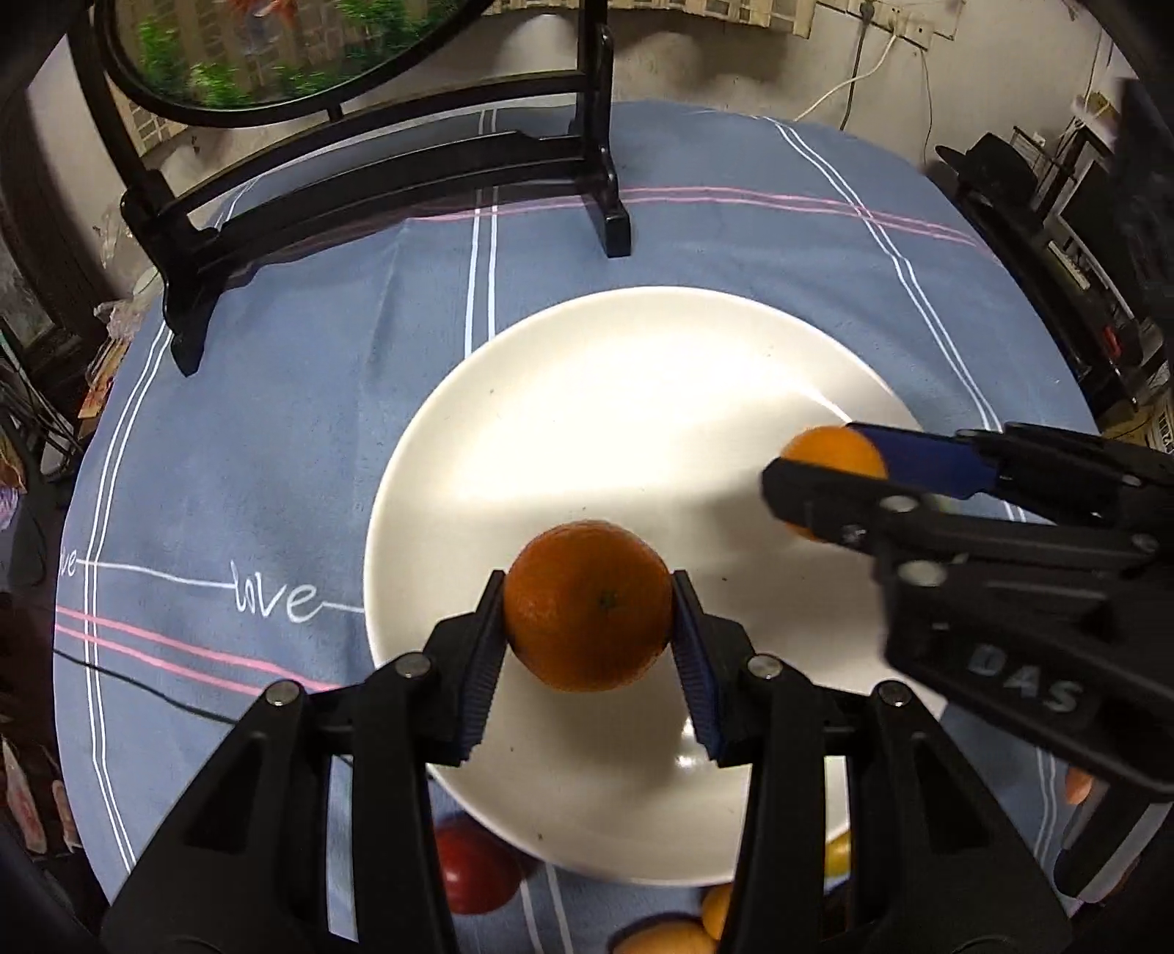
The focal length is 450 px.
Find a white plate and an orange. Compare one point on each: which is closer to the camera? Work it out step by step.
White plate: pixel (642, 409), depth ≈ 20.6 cm
Orange: pixel (588, 591), depth ≈ 9.7 cm
Compare the depths: 9.7 < 20.6
Answer: orange
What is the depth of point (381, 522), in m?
0.159
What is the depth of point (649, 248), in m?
0.273
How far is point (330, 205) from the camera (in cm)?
24.9
